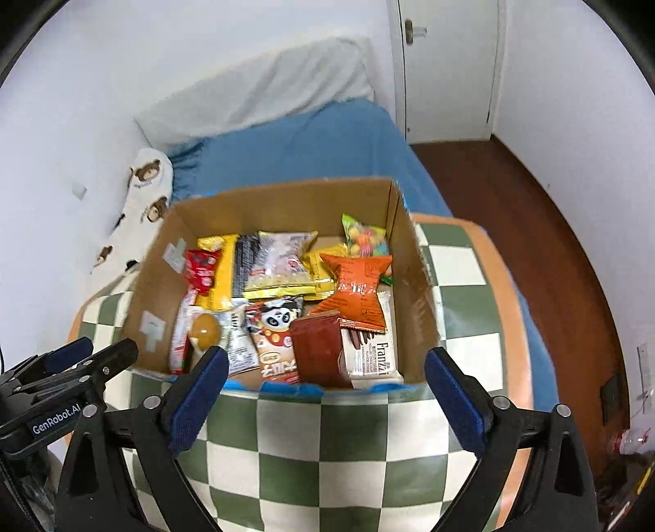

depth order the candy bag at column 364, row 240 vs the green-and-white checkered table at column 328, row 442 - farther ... the candy bag
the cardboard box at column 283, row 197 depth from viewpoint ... 32.4 cm
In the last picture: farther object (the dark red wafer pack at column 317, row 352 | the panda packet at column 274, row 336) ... the panda packet
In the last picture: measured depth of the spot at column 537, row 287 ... 100.3 cm
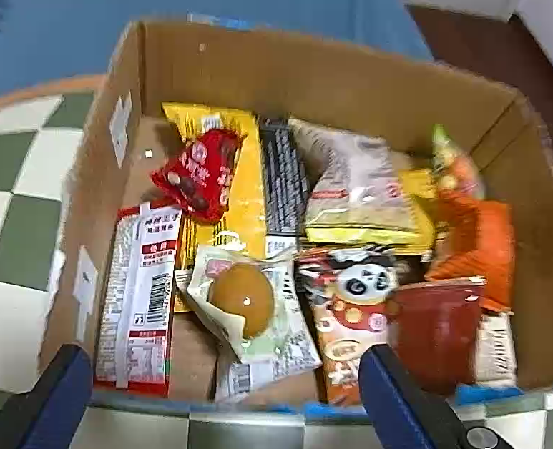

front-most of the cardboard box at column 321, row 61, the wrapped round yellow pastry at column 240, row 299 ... the wrapped round yellow pastry
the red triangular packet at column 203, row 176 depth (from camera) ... 26.8 cm
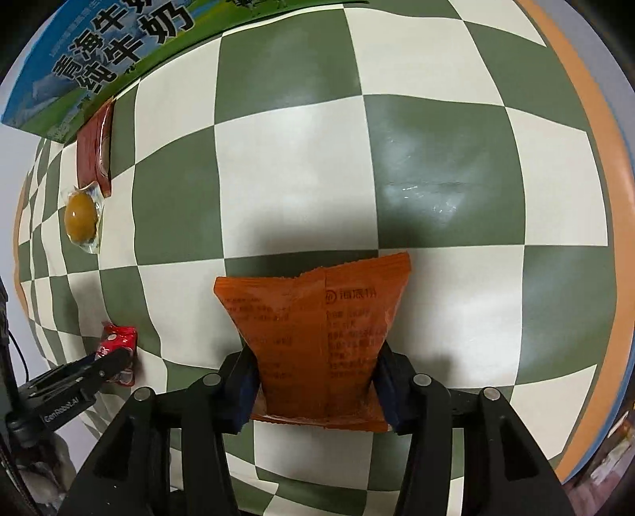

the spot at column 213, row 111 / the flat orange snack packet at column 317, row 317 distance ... 13.5 cm
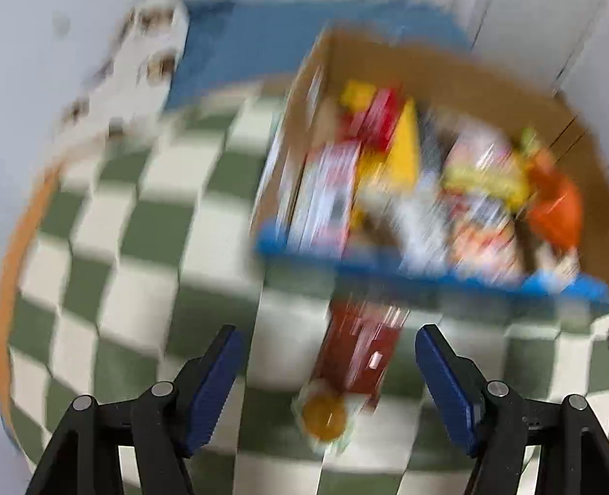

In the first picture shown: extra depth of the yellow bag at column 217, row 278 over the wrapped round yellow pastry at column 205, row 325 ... 5.5 cm
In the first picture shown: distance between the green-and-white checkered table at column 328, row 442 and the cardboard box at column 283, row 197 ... 31.6 cm
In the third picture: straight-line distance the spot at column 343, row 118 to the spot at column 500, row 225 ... 9.8 cm
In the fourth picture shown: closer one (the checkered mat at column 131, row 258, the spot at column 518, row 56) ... the checkered mat at column 131, row 258
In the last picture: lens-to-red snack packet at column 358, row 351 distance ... 21.4 cm
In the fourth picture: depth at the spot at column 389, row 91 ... 28.3 cm
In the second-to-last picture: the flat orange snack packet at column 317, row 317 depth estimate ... 8.2 cm
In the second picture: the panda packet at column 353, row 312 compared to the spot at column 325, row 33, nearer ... the panda packet at column 353, row 312
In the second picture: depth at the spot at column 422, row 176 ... 35.3 cm
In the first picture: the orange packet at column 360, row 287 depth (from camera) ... 25.8 cm
